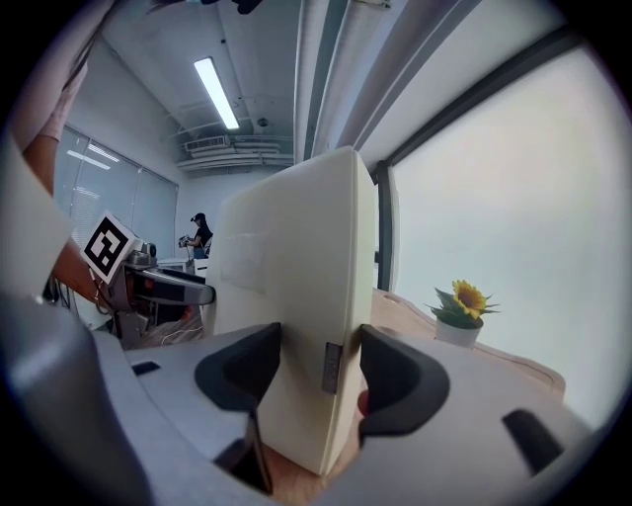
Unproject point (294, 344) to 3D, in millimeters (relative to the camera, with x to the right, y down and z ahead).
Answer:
(-17, 67, 94)

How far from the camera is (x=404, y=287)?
1101 mm

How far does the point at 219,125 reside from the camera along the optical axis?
82.15 inches

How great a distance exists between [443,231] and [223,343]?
41.41 inches

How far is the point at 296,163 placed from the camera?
1684mm

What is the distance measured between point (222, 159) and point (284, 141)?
132.9cm

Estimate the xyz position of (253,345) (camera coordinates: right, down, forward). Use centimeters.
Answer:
(-3.4, 5.0, 6.7)

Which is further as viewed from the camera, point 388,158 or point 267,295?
point 388,158

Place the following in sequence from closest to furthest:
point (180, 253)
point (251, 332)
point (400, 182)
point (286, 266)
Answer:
1. point (251, 332)
2. point (286, 266)
3. point (400, 182)
4. point (180, 253)

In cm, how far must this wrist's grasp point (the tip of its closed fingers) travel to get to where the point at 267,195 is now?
10.7

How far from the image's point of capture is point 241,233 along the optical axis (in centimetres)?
13.1

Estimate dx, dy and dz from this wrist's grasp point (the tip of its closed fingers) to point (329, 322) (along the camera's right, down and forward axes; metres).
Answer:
(0.013, -0.008, -0.021)

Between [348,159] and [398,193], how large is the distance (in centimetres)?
132.6

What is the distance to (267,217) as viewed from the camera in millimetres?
116

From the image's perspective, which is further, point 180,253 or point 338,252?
point 180,253

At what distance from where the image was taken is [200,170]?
2.770 metres

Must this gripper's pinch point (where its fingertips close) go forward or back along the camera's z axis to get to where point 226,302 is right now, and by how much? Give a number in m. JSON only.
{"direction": "forward", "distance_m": 0.026}

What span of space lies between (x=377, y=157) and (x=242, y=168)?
3112 millimetres

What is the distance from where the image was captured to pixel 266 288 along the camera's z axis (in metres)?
0.110

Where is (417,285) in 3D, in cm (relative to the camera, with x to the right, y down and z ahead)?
(71.5, 25.8, 95.8)

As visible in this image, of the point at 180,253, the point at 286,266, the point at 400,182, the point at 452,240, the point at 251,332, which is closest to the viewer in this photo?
the point at 251,332

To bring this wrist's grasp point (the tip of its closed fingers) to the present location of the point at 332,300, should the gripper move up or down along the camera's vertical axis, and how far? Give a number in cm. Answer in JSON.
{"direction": "up", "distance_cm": 2.2}

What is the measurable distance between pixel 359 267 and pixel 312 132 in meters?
3.398

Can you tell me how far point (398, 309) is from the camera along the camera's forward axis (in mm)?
546

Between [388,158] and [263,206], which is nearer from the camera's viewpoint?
[263,206]

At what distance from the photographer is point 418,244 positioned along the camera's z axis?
96.4 cm

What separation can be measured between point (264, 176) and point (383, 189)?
283.8 cm
